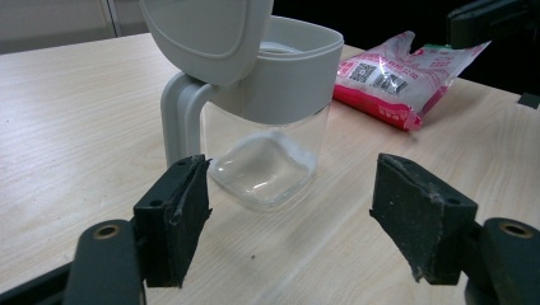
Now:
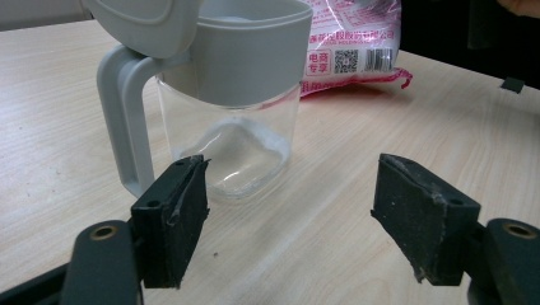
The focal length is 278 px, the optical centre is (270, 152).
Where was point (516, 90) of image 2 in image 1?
[533, 106]
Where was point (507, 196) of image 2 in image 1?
[525, 209]
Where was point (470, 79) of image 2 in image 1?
[486, 94]
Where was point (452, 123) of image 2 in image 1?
[469, 138]
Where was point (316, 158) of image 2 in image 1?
[340, 170]
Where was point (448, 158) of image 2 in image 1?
[466, 172]
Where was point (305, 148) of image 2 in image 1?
[328, 160]
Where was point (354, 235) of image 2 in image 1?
[379, 243]
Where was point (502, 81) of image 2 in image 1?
[519, 97]
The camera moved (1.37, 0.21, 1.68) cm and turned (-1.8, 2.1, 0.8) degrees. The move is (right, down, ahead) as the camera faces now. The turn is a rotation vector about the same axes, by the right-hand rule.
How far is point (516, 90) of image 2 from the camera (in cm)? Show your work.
Same point in image 1: (533, 106)
Lens distortion: small
With the camera's turn undone = (533, 106) rotated by (1.8, -2.1, -0.8) degrees = (515, 95)
Disparity in y = 95 - 90 = 5 px, too small to triangulate
Depth ≈ 33.3 cm
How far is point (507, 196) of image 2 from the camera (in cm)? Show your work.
Same point in image 1: (525, 209)
Lens distortion: small
With the camera's turn undone = (525, 209) rotated by (1.8, -2.1, -0.8) degrees = (506, 195)
Disparity in x = 506 - 507 = -1 px, too small to triangulate
Depth ≈ 19.6 cm
